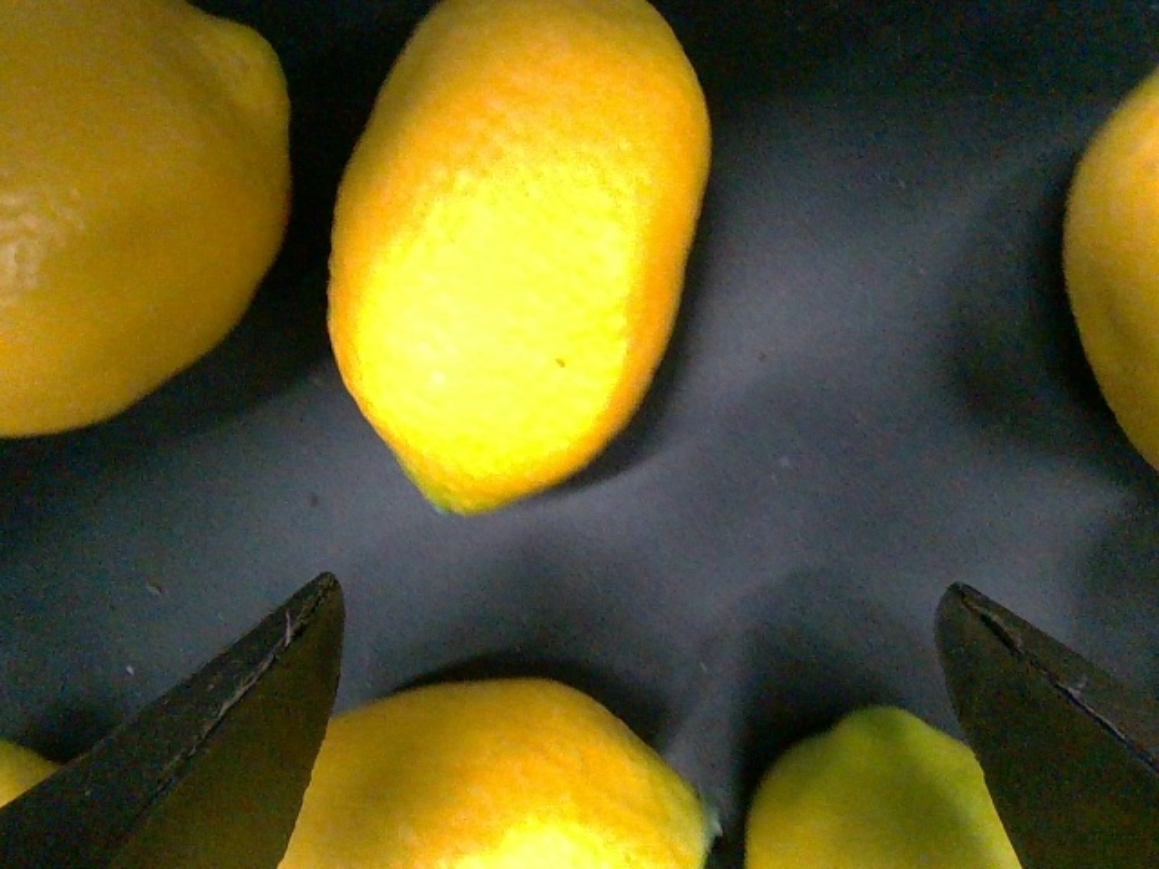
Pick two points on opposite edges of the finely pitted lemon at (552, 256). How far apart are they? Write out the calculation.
Actual size ~ 5.2 cm
Edges: (336, 208), (682, 286)
Size in pixels = sqrt((682 - 336)**2 + (286 - 208)**2) = 355 px
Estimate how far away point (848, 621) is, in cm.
14.0
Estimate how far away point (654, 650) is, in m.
0.144
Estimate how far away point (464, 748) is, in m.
0.111
